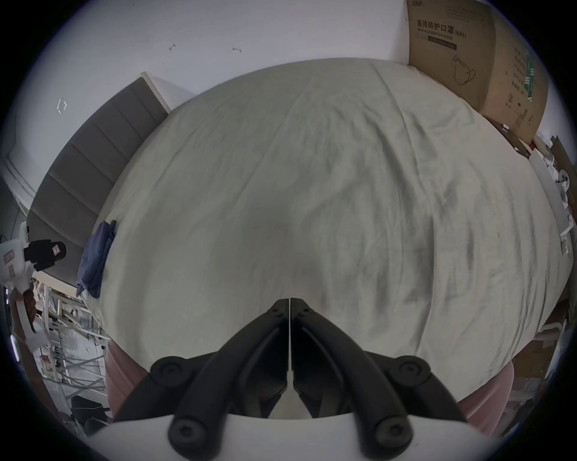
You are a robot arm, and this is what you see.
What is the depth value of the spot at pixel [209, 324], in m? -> 0.146
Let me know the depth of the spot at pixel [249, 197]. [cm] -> 20.5
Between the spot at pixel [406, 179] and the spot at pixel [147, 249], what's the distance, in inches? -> 15.1
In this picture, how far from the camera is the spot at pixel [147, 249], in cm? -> 21.6
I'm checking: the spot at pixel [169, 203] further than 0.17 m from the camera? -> Yes.
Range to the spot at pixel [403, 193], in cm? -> 15.9
